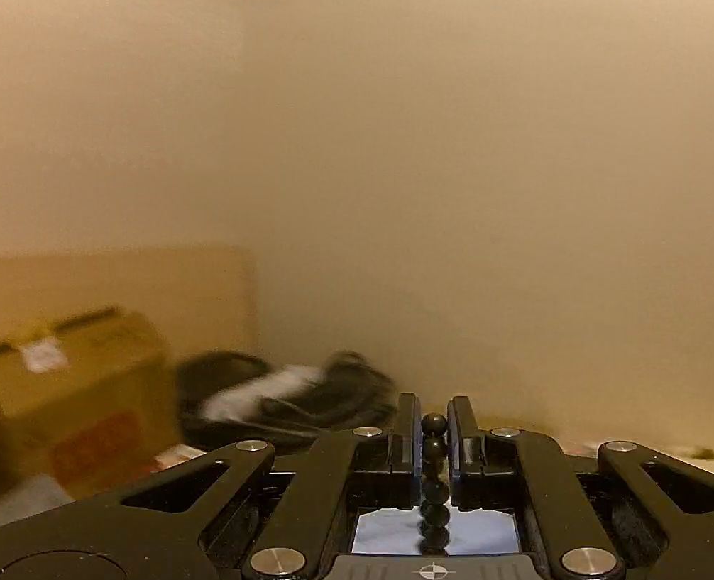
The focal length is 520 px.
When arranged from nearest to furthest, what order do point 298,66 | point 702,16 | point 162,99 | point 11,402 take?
1. point 11,402
2. point 702,16
3. point 162,99
4. point 298,66

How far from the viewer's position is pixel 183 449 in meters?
1.075

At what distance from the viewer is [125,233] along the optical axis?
124.7 centimetres

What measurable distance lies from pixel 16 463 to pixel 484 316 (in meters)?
1.096

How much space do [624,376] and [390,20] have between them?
3.694ft

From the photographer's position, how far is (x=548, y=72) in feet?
3.794

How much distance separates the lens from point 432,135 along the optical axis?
1321 mm

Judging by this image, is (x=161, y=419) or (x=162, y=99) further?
(x=162, y=99)

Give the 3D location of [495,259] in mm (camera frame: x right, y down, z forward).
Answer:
(341, -75, 1277)

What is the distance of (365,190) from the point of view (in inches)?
56.29

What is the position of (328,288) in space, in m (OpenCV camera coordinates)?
(-0.083, -0.004, 1.520)

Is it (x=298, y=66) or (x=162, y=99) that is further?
(x=298, y=66)

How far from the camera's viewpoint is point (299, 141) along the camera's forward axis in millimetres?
1516

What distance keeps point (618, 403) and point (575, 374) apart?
132mm

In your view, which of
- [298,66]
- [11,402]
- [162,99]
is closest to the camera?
[11,402]

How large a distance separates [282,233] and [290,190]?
0.132 metres

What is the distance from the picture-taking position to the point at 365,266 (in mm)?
1455

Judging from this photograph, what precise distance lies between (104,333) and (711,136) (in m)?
1.380

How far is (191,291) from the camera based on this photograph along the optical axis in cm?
142.3

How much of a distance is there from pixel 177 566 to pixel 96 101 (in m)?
1.336

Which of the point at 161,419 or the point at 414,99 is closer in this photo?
the point at 161,419

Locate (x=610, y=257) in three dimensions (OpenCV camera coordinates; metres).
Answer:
(0.589, -0.076, 1.137)

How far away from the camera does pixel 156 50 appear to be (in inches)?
49.74
